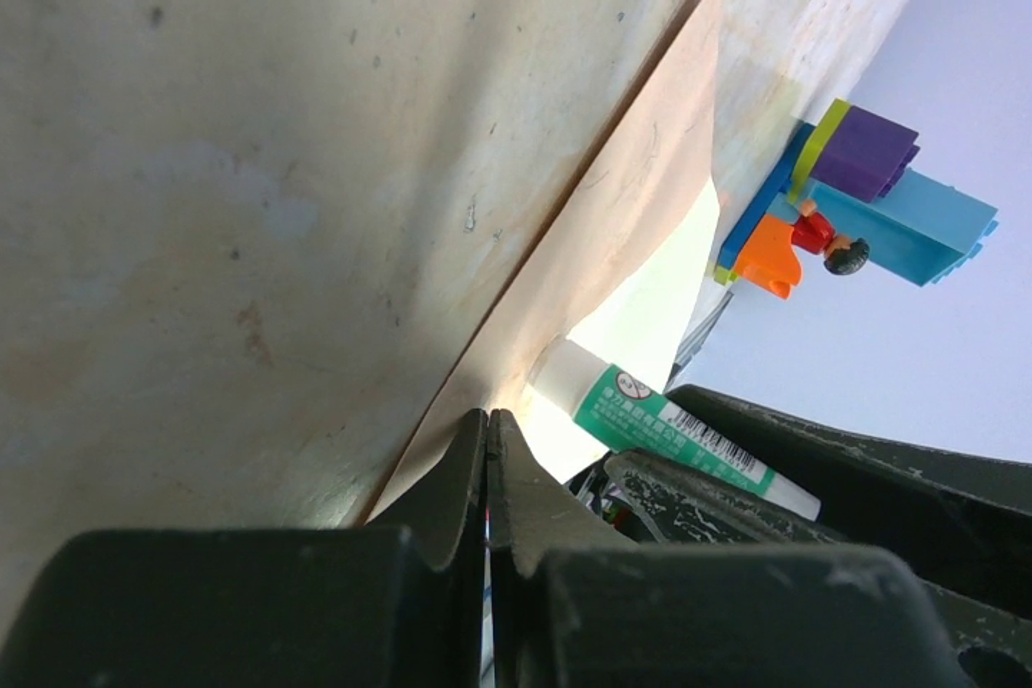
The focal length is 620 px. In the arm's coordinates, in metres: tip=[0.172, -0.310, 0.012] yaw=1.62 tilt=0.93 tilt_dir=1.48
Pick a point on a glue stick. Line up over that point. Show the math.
Glue stick: pixel (618, 409)
Spot straight below the gripper: (475, 416)
Error right in the picture: about 0.025 m
Error up in the picture: about -0.004 m
Picture right, in the arm's axes = (cos(yaw), sin(yaw)) = (cos(1.62), sin(1.62)) = (-0.049, 0.999)
Picture up, in the arm's axes = (-sin(yaw), cos(yaw)) = (-0.999, -0.049)
Move = error right * picture right + error up * picture up = 0.025 * (-0.049, 0.999) + (-0.004) * (-0.999, -0.049) = (0.003, 0.025) m
Target = tip + move = (0.172, -0.310) + (0.003, 0.025) = (0.175, -0.285) m
Length of the move = sqrt(0.003^2 + 0.025^2) = 0.025 m
Lined up before the move (within 0.02 m)? 0.025 >= 0.02, so no
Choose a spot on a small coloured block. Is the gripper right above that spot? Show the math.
Small coloured block: pixel (813, 151)
Spot straight below the gripper: (475, 416)
Error right in the picture: about 0.291 m
Error up in the picture: about -0.097 m (measured in the arm's xy plane; from this camera angle, the point appears above the landing spot)
Picture right, in the arm's axes = (cos(yaw), sin(yaw)) = (cos(1.62), sin(1.62)) = (-0.049, 0.999)
Picture up, in the arm's axes = (-sin(yaw), cos(yaw)) = (-0.999, -0.049)
Move = error right * picture right + error up * picture up = 0.291 * (-0.049, 0.999) + (-0.097) * (-0.999, -0.049) = (0.083, 0.295) m
Target = tip + move = (0.172, -0.310) + (0.083, 0.295) = (0.255, -0.015) m
Length of the move = sqrt(0.083^2 + 0.295^2) = 0.306 m
Lined up (within 0.02 m)? 0.306 >= 0.02, so no
